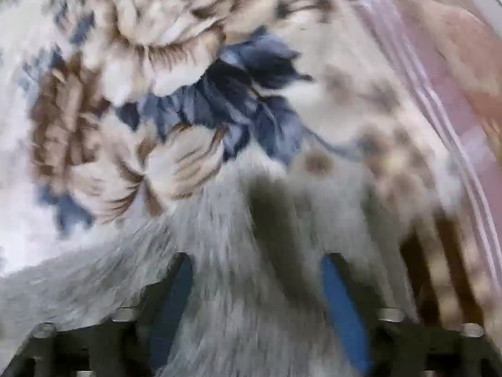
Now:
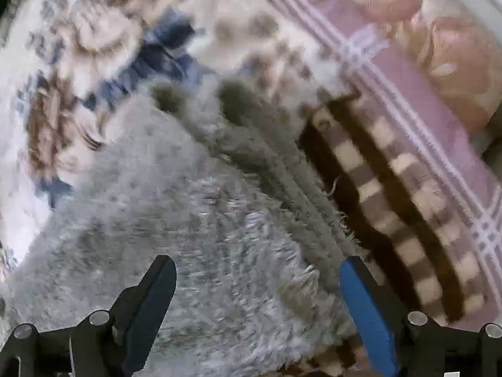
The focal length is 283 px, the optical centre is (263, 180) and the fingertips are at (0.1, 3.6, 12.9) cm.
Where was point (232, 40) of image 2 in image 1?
[345, 103]
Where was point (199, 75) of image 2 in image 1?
[299, 136]
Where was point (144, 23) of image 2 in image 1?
[223, 35]
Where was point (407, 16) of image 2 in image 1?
[501, 116]
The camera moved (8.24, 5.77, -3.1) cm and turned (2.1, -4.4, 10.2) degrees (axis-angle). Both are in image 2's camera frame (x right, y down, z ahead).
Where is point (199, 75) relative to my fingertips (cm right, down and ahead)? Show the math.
Match in image 1: (299, 136)
Lens distortion: small
Without the rotation = (299, 136) rotated by (-2.1, 4.4, -10.2) degrees = (313, 138)
Parallax in x = 313 - 199 = 114 px
Pixels from centre = 313 - 263 = 50 px
Depth = (focal length * move right - pixels from centre * move ahead) / parallax = (283 * 8.24 - 50 * (-3.1)) / 114 = (2331.92 - (-155)) / 114 = 2486.92 / 114 = 21.8 cm
Right of the camera ≈ -5.2 cm
Down from the camera ≈ -8.7 cm
Offset = (right, down, depth) - fingertips = (-5.2, -8.7, 21.8) - (0.1, 3.6, 12.9) = (-5.3, -12.3, 8.9) cm
Between the fingers? no
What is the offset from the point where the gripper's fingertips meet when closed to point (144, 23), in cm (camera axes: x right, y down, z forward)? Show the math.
Match in image 1: (223, 35)
Lens distortion: too large to triangulate
Depth by eye ≈ 23.1 cm
Right of the camera ≈ -11.8 cm
Down from the camera ≈ -15.6 cm
Offset = (right, down, depth) - fingertips = (-11.8, -15.6, 23.1) - (0.1, 3.6, 12.9) = (-11.9, -19.2, 10.2) cm
Between the fingers? no
